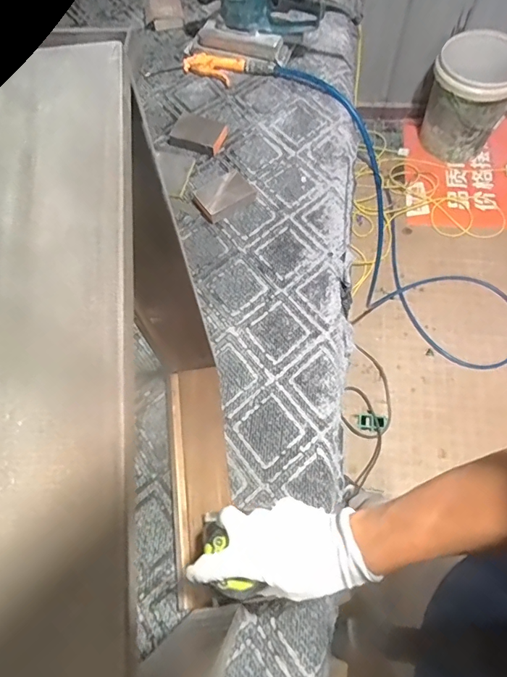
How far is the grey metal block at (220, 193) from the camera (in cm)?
82.9
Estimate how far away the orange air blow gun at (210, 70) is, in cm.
98.6
